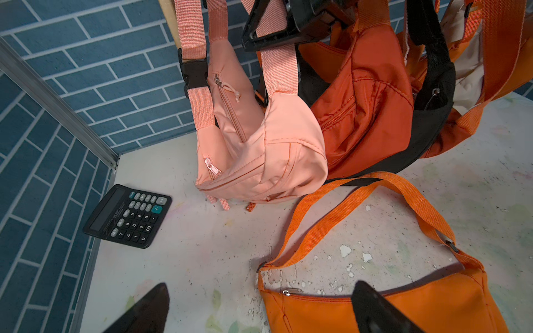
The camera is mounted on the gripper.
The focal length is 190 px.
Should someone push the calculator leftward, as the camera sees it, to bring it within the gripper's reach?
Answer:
no
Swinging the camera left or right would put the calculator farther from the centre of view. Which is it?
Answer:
right
